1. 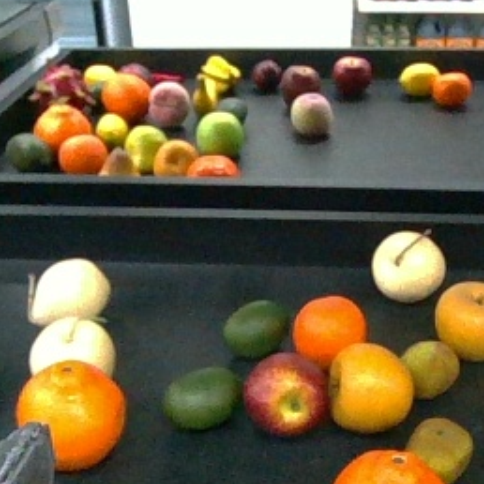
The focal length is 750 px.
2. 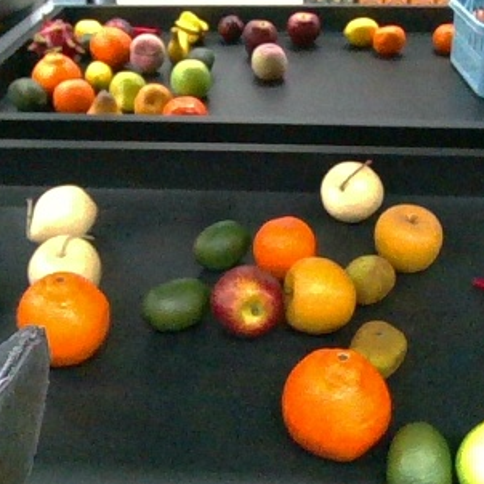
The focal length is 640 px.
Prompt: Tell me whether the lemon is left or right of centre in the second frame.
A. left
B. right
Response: B. right

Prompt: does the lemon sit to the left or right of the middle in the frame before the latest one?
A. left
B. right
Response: B. right

